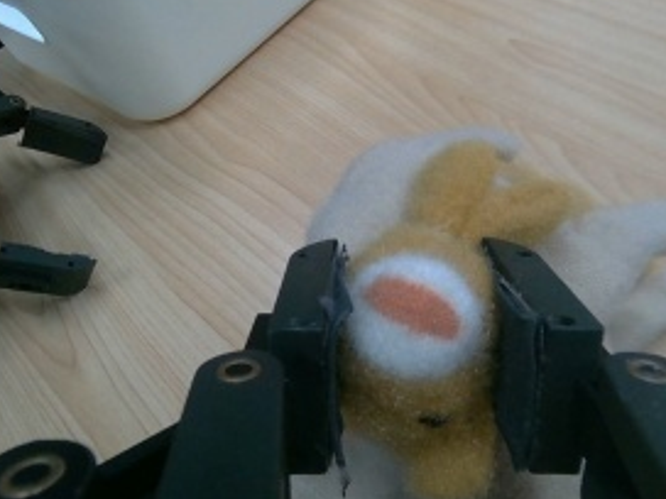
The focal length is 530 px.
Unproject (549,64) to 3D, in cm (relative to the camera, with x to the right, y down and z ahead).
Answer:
(12.1, -10.3, 29.0)

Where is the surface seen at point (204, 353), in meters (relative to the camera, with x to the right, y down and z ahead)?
(-0.056, 0.046, 0.237)

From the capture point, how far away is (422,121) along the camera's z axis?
0.287m

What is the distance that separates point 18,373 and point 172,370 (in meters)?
0.077

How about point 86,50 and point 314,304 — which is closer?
point 314,304

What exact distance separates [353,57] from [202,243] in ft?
0.496

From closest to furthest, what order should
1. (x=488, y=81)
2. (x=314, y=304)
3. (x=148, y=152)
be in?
(x=314, y=304) < (x=488, y=81) < (x=148, y=152)

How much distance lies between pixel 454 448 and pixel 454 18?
12.01 inches

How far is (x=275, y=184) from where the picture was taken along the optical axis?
284 millimetres

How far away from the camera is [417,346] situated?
86mm

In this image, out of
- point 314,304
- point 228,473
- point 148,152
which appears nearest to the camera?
point 228,473

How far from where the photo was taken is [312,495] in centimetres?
18.5

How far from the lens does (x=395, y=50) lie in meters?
0.325

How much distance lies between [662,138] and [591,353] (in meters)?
0.224

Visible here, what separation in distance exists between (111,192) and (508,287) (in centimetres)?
27.2

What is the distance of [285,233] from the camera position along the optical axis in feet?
0.866

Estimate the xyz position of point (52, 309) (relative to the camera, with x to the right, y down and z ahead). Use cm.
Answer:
(-13.8, 3.0, 27.0)

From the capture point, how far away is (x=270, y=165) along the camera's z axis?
293 millimetres

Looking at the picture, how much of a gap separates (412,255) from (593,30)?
0.276m

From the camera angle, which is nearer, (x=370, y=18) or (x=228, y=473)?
(x=228, y=473)

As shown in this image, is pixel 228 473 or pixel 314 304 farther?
pixel 314 304

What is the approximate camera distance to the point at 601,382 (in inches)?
2.70

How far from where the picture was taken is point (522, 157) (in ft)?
0.848
